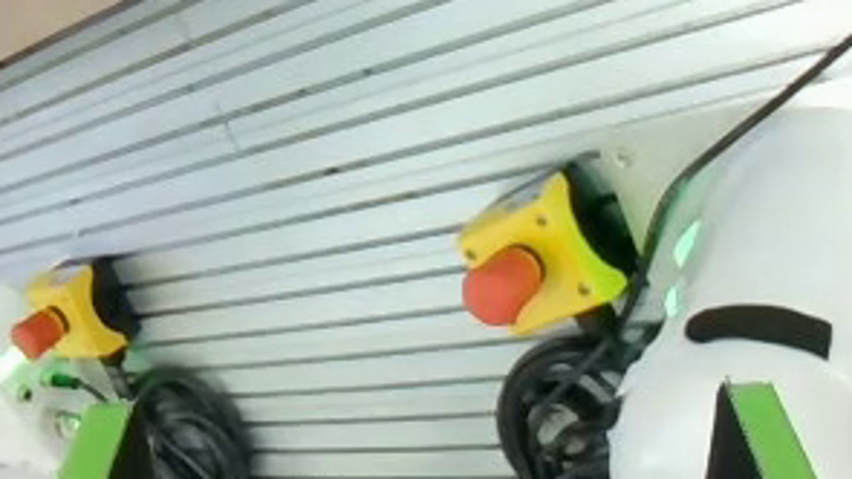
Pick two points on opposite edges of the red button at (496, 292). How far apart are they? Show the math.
Actual span: about 4.8 cm
Opposite edges: (474, 315), (533, 256)
Span in the image = sqrt((533 - 474)^2 + (315 - 256)^2) = 83 px
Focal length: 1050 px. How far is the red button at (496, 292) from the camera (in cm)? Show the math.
Depth = focal length * actual span / span in the image = 1050 * 4.8 / 83 = 60.7 cm
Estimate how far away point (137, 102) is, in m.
0.819
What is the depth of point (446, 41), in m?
0.651
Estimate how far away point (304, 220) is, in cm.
77.5
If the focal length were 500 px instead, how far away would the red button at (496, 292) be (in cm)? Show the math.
Depth = focal length * actual span / span in the image = 500 * 4.8 / 83 = 28.9 cm
